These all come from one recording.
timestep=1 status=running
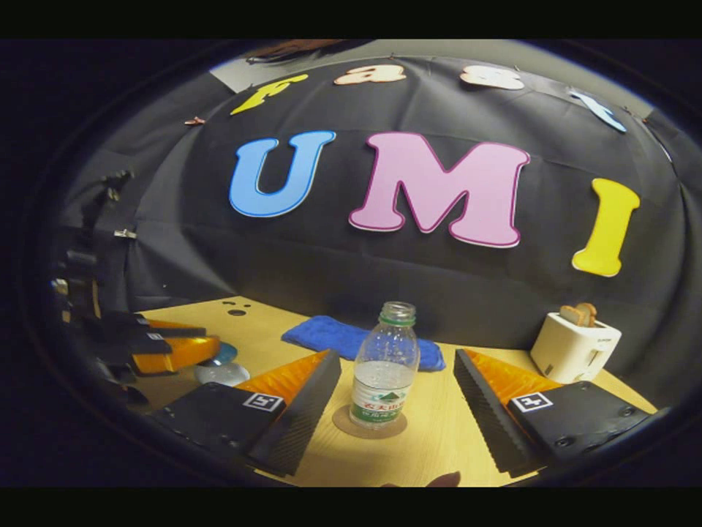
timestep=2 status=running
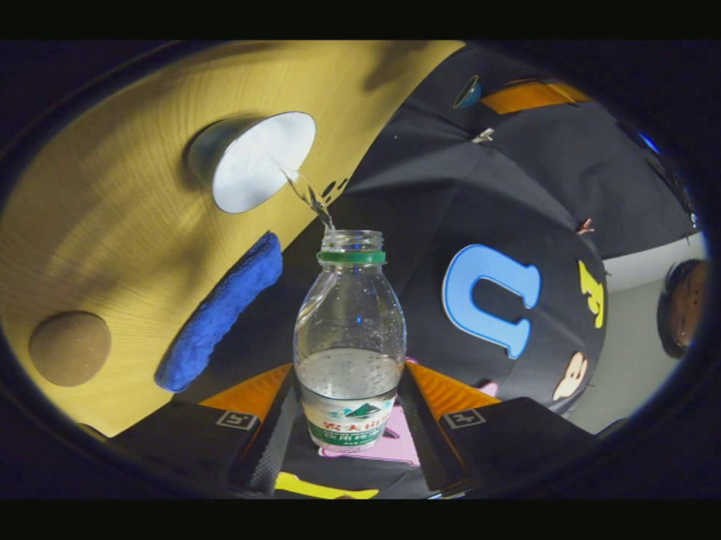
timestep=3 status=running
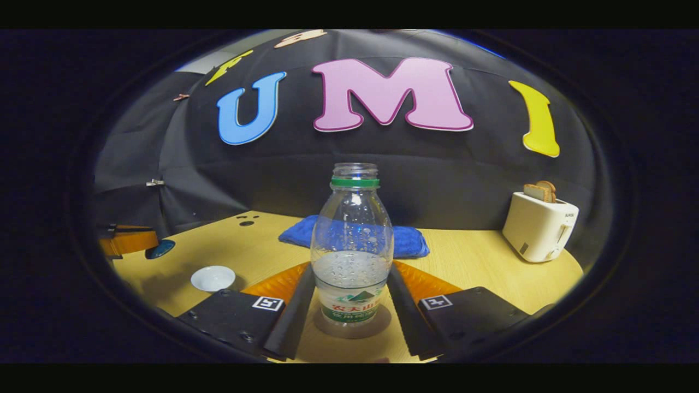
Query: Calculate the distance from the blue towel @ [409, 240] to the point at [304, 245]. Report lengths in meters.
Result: 0.233 m
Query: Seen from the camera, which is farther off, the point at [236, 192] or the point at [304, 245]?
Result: The point at [236, 192]
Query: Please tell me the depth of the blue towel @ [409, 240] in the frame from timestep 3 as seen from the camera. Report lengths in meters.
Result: 0.362 m
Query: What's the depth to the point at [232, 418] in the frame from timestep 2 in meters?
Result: 0.065 m
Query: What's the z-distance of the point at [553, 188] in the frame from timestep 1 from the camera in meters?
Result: 0.463 m
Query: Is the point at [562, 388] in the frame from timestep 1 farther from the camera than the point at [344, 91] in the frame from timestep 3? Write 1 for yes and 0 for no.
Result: 0
